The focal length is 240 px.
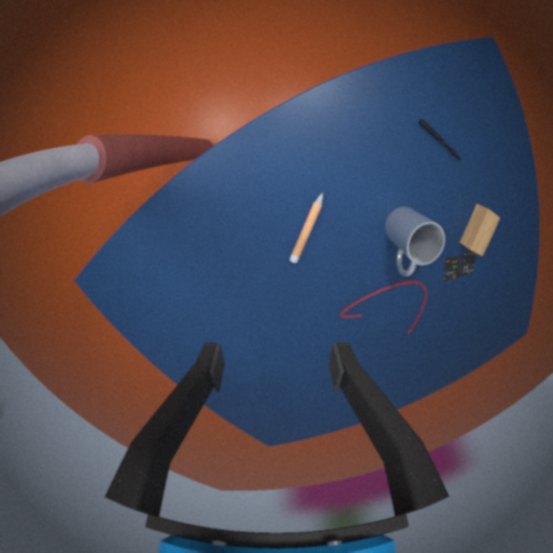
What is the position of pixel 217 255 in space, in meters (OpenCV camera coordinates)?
(-0.102, -0.037, 0.414)

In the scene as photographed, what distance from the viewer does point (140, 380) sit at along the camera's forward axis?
1.773m

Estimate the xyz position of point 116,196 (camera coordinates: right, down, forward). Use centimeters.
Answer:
(-82.5, -41.4, 102.5)

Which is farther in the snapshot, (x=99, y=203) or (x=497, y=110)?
(x=99, y=203)

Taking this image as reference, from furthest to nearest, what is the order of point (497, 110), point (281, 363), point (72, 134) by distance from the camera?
point (72, 134) → point (281, 363) → point (497, 110)

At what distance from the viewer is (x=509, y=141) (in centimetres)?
27.1

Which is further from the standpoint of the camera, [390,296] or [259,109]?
[259,109]

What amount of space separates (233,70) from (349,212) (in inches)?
35.49

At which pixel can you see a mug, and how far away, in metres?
(421, 242), 0.357 metres

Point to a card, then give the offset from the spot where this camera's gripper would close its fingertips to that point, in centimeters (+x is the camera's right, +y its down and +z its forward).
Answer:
(459, 266), offset (37.9, -6.6, 27.3)

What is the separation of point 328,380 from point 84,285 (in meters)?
0.647

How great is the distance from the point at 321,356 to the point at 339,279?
0.667ft

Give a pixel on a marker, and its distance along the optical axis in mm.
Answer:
[306, 229], 375 mm

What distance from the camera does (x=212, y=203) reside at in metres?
0.370

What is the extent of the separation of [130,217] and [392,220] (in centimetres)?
44.9

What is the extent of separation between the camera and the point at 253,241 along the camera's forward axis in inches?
15.76

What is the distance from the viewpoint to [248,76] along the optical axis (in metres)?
0.774

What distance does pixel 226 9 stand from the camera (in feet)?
1.934

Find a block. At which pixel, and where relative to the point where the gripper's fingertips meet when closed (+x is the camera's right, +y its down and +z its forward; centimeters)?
(480, 229), offset (37.2, -13.1, 19.7)

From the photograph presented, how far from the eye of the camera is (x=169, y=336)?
20.28 inches

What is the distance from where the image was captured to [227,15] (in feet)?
1.995
